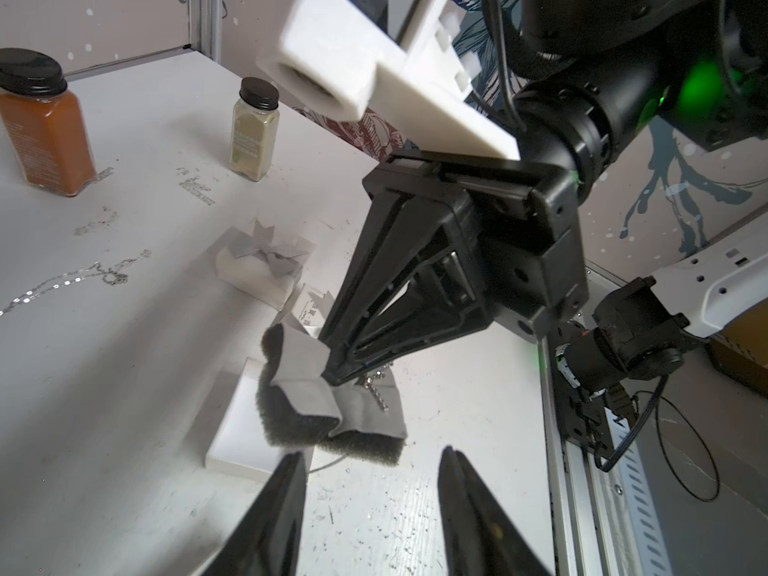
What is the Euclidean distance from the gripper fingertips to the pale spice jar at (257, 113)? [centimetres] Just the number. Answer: 38.5
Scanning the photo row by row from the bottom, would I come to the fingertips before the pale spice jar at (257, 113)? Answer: yes
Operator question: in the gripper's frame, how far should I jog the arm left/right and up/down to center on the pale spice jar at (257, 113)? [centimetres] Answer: left by 13.2 / up by 8.2
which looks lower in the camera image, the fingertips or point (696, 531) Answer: point (696, 531)
